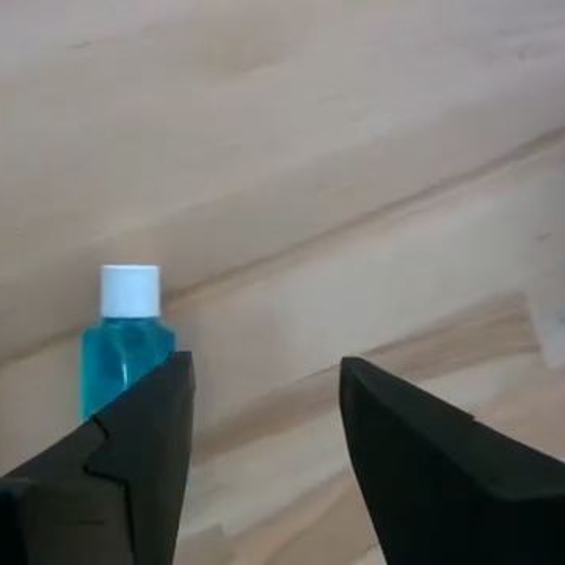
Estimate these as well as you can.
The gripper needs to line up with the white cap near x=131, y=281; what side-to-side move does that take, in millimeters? left: 46 millimeters
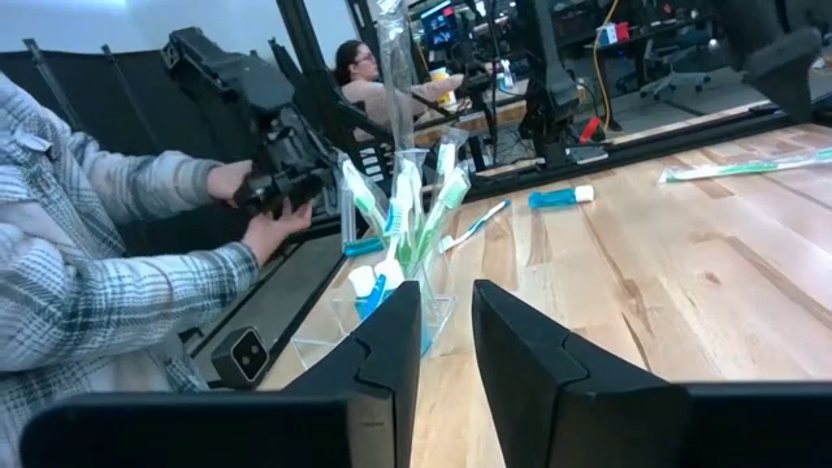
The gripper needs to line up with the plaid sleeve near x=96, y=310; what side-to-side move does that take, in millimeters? left: 270 millimeters
